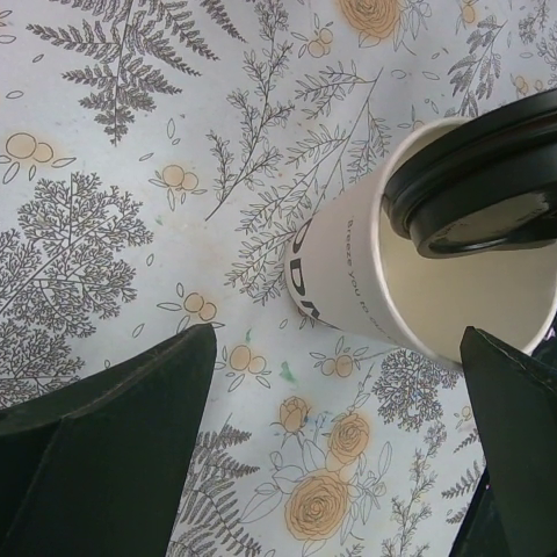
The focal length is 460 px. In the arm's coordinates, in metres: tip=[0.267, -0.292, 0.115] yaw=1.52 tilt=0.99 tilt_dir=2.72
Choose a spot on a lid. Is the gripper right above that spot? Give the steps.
Lid: pixel (535, 171)
Going straight down, the gripper lands at: (249, 319)
Offset right in the image ~ 0.017 m
Offset up in the image ~ 0.043 m
Image right, in the arm's axes = (cos(yaw), sin(yaw)) = (cos(1.52), sin(1.52)) = (0.051, 0.999)
Image up, in the arm's axes = (-sin(yaw), cos(yaw)) = (-0.999, 0.051)
Move = offset right * image right + offset up * image up = 0.017 * (0.051, 0.999) + 0.043 * (-0.999, 0.051) = (-0.042, 0.019) m
Target = tip + move = (0.267, -0.292) + (-0.042, 0.019) = (0.225, -0.273) m
Length of the move = sqrt((-0.042)**2 + 0.019**2) = 0.046 m
Lined up (within 0.02 m)? 0.046 >= 0.02, so no
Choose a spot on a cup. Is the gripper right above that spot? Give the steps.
Cup: pixel (357, 277)
Going straight down, the gripper lands at: (249, 319)
Offset right in the image ~ 0.002 m
Offset up in the image ~ 0.019 m
Image right, in the arm's axes = (cos(yaw), sin(yaw)) = (cos(1.52), sin(1.52)) = (0.051, 0.999)
Image up, in the arm's axes = (-sin(yaw), cos(yaw)) = (-0.999, 0.051)
Move = offset right * image right + offset up * image up = 0.002 * (0.051, 0.999) + 0.019 * (-0.999, 0.051) = (-0.019, 0.003) m
Target = tip + move = (0.267, -0.292) + (-0.019, 0.003) = (0.248, -0.289) m
Length of the move = sqrt((-0.019)**2 + 0.003**2) = 0.019 m
Lined up (within 0.02 m)? 0.019 < 0.02, so yes
